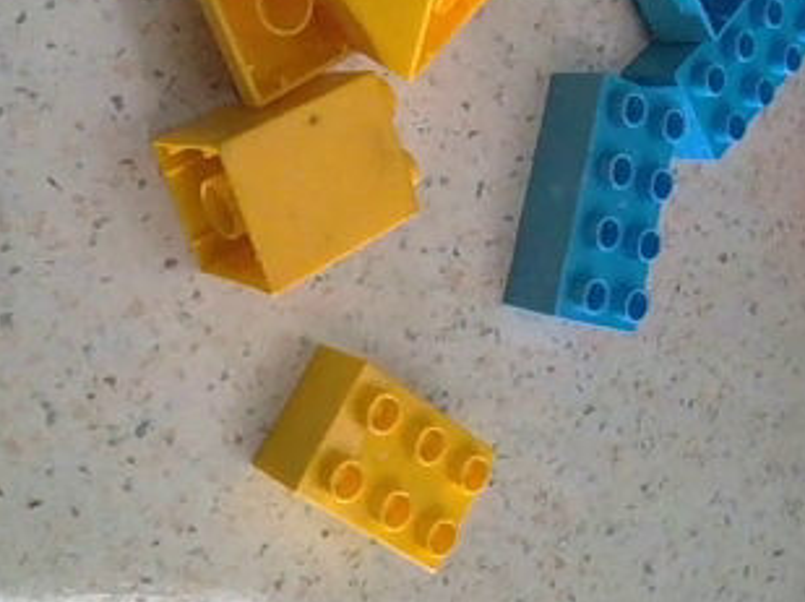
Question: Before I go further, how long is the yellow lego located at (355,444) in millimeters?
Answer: 51

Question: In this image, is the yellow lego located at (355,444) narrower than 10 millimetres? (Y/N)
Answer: N

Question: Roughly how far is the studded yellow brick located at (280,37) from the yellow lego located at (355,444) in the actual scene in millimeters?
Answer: 89

